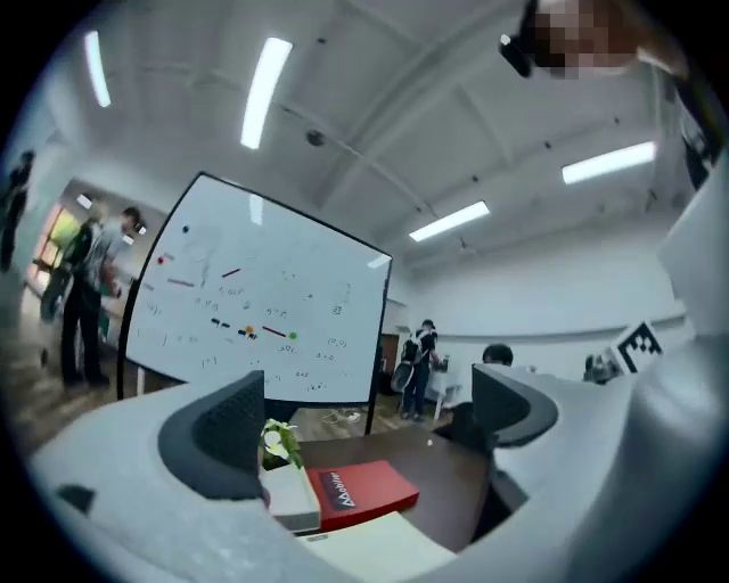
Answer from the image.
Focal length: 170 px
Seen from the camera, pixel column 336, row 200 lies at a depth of 2.98 metres.
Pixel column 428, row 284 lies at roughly 4.23 metres from the camera.
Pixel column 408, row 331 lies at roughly 4.18 metres from the camera.
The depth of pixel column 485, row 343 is 2.77 metres.
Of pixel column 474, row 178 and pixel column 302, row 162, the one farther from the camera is pixel column 302, row 162.
